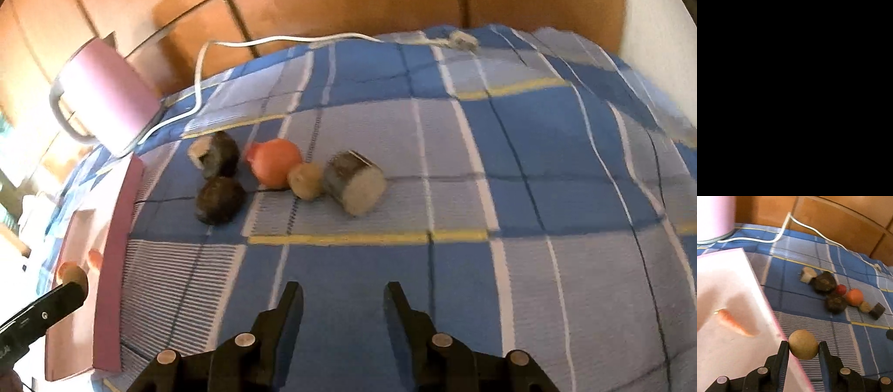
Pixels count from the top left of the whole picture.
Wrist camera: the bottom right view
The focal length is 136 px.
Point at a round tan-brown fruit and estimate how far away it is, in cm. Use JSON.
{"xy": [803, 347], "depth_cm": 11.1}
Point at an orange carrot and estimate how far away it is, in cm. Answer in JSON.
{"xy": [733, 324], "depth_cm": 15.7}
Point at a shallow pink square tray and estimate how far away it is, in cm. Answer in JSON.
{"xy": [758, 287], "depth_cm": 18.9}
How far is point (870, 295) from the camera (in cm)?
34.3
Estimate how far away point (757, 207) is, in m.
0.370
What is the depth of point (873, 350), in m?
0.224
